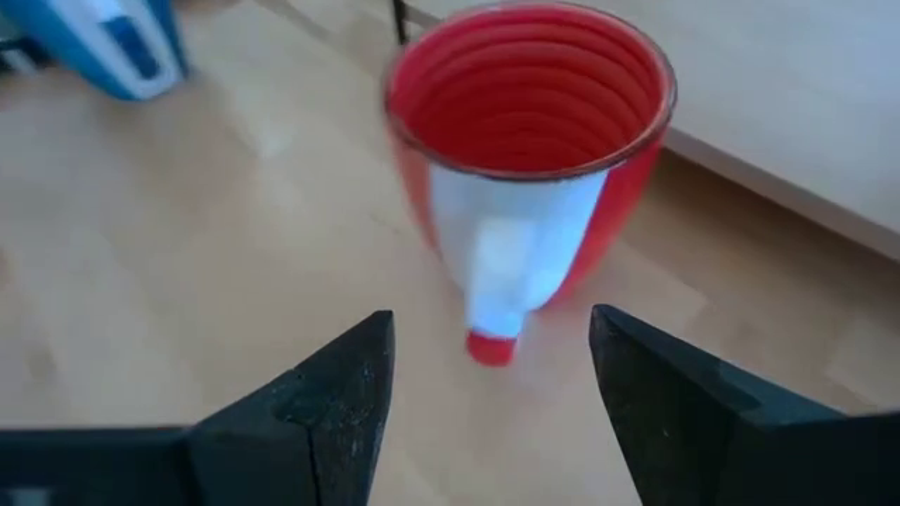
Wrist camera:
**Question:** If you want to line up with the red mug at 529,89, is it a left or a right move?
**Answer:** right

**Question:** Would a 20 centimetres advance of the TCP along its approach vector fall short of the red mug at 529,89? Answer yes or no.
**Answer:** no

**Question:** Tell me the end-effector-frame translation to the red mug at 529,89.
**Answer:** right 2.0 centimetres, then up 5.3 centimetres, then forward 8.9 centimetres

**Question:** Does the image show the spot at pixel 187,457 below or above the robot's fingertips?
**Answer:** below

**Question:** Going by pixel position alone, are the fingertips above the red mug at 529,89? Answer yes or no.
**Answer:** no

